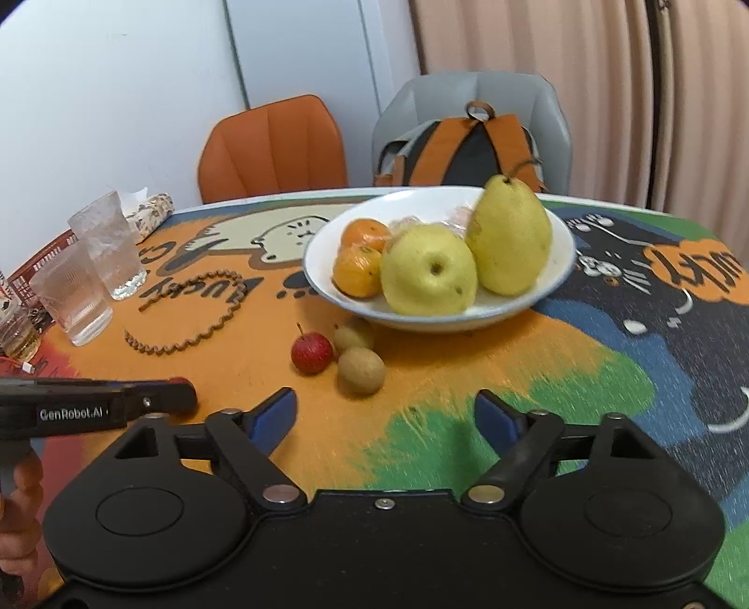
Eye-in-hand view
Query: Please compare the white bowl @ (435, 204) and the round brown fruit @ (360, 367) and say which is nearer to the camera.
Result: round brown fruit
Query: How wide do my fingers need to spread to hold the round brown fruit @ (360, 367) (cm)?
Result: 2.9
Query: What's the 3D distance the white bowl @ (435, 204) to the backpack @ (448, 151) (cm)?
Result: 39.4
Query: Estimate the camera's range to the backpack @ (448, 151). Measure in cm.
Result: 65.2
